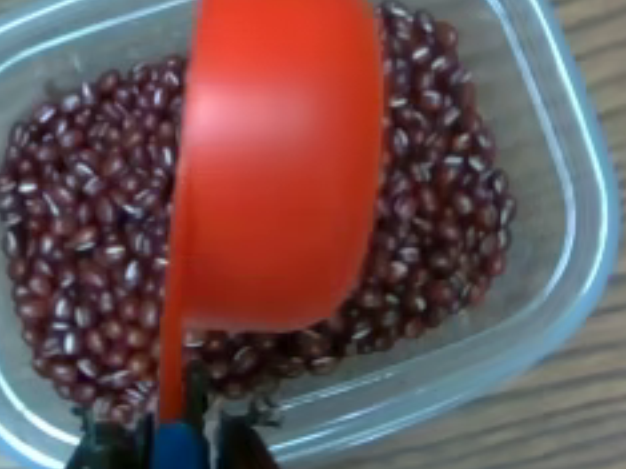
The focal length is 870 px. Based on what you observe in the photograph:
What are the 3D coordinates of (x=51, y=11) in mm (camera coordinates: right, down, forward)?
(-61, -52, 193)

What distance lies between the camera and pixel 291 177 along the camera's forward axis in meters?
0.109

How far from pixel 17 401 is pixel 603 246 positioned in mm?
137

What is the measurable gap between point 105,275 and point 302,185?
123 mm

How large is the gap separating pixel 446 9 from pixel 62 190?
113 mm

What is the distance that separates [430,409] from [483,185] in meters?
0.065

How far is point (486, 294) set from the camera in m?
0.232

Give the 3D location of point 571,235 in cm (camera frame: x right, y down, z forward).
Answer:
(5.8, 0.0, 20.9)

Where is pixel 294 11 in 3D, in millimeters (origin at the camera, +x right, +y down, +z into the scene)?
(-3, -29, 111)

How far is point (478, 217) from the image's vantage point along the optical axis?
0.238 metres

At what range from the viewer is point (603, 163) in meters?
0.206

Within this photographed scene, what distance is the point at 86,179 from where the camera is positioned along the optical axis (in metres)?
0.225

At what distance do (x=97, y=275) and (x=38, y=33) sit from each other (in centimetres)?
6.4

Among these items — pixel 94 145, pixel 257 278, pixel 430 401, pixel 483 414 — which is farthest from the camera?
pixel 483 414

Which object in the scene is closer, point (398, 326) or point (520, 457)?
point (398, 326)

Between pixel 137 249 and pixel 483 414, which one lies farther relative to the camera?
pixel 483 414

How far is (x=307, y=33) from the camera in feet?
0.363

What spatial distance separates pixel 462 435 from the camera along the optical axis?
0.900 feet

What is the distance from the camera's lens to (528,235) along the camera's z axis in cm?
23.0

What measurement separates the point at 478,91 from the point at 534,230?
0.131 feet

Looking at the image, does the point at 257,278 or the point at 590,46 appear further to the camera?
the point at 590,46

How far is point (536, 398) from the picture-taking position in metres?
0.278

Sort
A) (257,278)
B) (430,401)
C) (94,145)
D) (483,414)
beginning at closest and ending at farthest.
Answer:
(257,278) < (430,401) < (94,145) < (483,414)
